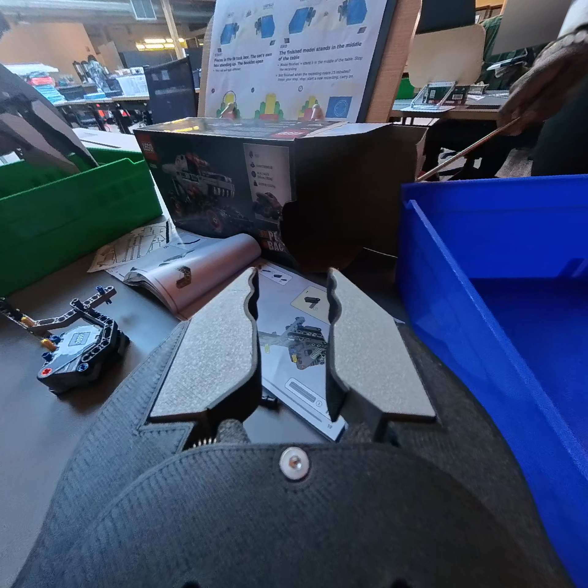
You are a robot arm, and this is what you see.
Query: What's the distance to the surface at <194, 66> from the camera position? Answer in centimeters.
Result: Roughly 393.4 cm.
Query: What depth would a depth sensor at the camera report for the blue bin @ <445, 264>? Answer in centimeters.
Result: Roughly 14.2 cm.
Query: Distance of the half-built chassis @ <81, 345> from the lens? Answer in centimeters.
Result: Roughly 20.6 cm.
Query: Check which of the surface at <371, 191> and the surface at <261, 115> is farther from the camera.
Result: The surface at <261, 115>.
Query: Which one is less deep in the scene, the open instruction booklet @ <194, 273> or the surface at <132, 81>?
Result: The open instruction booklet @ <194, 273>.
